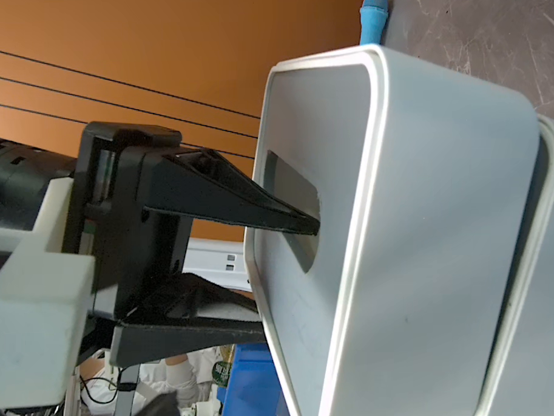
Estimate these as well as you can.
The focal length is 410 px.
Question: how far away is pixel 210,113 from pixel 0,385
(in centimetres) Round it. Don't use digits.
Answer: sixty-nine centimetres

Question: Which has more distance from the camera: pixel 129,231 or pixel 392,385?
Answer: pixel 129,231

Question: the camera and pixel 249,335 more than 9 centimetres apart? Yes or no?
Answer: yes

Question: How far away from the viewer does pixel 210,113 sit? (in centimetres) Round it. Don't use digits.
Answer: seventy-nine centimetres

